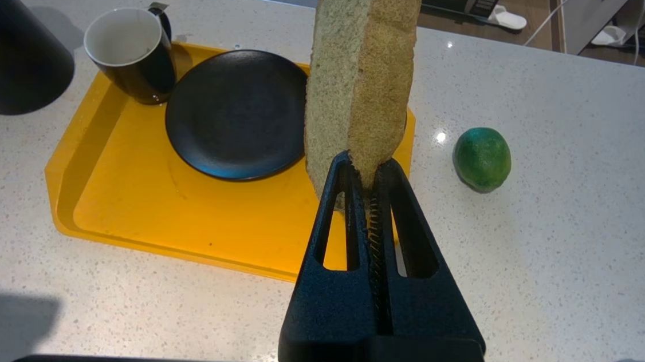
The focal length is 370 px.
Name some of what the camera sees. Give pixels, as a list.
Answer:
- bread (361, 76)

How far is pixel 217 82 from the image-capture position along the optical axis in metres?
0.524

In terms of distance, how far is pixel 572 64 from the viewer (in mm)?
575

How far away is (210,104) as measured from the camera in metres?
0.512

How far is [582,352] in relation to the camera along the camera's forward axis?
0.416m

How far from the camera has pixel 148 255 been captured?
0.444 m

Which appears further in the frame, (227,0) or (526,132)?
(227,0)

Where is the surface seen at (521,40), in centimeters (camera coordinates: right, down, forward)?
(97.2, -68.5, 176.8)

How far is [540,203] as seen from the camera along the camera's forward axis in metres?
0.485

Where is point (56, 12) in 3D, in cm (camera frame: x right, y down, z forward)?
(-41.8, -26.6, 57.9)

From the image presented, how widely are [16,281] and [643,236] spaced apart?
781mm

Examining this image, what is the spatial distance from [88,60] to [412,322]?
2.090 feet

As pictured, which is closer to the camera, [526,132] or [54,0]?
[526,132]

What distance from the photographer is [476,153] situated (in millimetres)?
449

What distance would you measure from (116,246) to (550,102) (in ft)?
2.080

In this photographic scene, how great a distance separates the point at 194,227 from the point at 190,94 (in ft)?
0.619

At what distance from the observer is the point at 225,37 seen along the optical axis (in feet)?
1.870

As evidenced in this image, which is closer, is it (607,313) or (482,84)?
(607,313)
